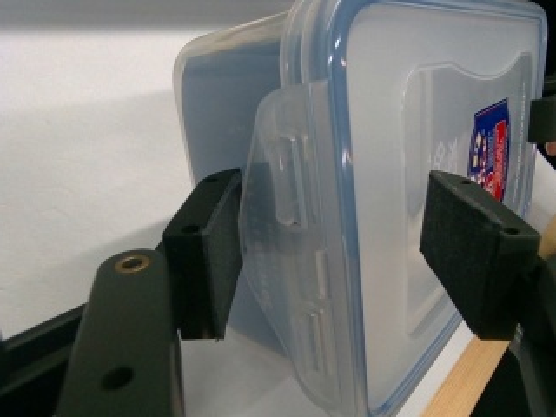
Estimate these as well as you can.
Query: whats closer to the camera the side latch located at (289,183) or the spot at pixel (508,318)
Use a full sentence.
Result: Of the side latch located at (289,183) and the spot at pixel (508,318), the camera is closer to the spot at pixel (508,318).
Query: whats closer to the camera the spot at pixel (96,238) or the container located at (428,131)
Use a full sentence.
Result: Of the spot at pixel (96,238) and the container located at (428,131), the camera is closer to the container located at (428,131).
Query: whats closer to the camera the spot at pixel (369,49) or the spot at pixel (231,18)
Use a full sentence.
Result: Of the spot at pixel (369,49) and the spot at pixel (231,18), the camera is closer to the spot at pixel (369,49).
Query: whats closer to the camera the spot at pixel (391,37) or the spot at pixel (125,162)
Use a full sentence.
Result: Of the spot at pixel (391,37) and the spot at pixel (125,162), the camera is closer to the spot at pixel (391,37).
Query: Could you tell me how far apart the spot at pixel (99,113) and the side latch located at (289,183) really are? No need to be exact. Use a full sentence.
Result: The estimated distance from the side latch located at (289,183) to the spot at pixel (99,113) is 13 centimetres.
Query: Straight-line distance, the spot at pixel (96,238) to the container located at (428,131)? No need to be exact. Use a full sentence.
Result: Taking depth into account, the spot at pixel (96,238) and the container located at (428,131) are 14 centimetres apart.
